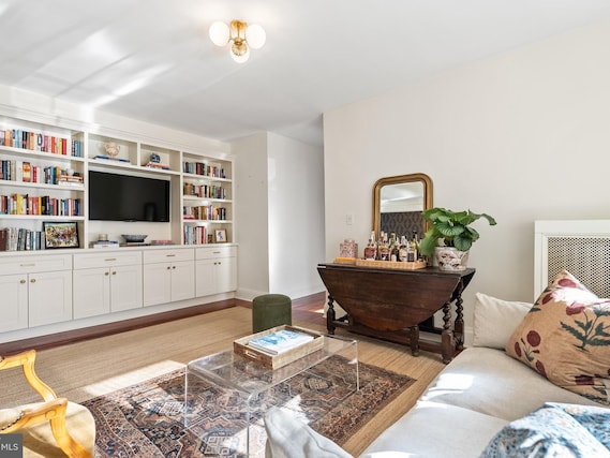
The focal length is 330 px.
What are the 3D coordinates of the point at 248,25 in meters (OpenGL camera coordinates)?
(-0.39, 1.38, -2.19)

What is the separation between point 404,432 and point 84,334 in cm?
334

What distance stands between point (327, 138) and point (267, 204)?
131cm

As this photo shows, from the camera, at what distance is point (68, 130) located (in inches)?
137

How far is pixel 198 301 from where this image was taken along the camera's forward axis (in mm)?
4496

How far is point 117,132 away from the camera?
12.1 ft

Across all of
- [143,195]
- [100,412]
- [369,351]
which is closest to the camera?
[100,412]

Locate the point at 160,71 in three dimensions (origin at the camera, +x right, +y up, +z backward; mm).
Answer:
(-1260, 1370, -2777)

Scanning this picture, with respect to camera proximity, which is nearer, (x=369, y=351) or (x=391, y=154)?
(x=369, y=351)

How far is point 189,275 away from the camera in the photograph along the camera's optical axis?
167 inches

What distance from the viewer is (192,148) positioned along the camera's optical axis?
447 cm

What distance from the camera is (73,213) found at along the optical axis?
3.42 meters

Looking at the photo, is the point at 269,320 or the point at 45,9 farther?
the point at 269,320

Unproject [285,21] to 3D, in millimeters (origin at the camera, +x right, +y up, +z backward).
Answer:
(-132, 1391, -2184)

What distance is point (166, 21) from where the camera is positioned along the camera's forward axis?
213 centimetres

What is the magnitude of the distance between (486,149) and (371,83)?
1199mm

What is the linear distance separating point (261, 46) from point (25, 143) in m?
2.63

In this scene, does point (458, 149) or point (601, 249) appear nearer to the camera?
point (601, 249)

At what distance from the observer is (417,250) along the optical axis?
2.98 m

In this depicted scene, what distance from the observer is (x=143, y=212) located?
4045mm

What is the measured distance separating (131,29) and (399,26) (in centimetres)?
185

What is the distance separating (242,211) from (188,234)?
0.88m

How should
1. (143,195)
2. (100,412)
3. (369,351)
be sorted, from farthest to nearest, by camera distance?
(143,195), (369,351), (100,412)
